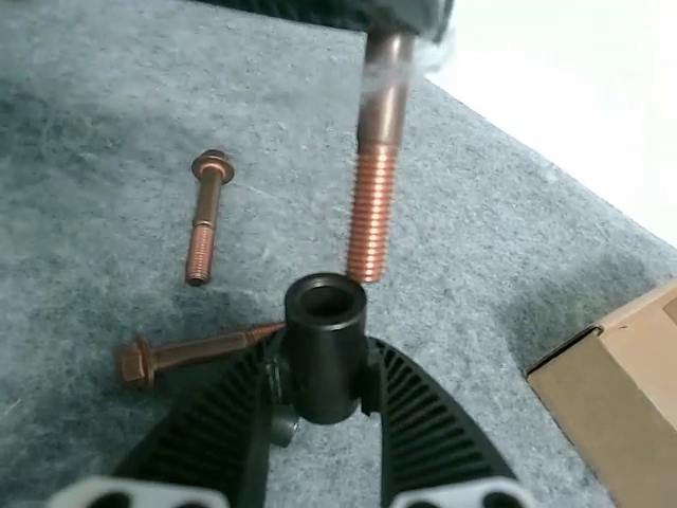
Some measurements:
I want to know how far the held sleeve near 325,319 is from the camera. 0.102 m
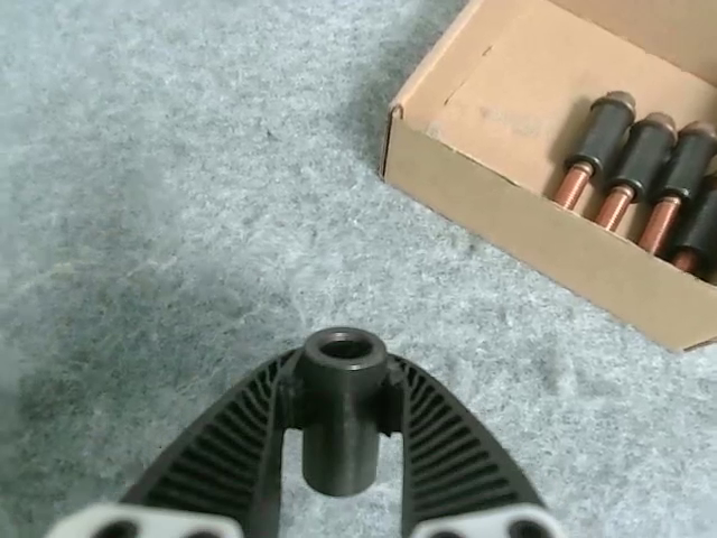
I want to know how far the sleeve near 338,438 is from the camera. 0.114 m
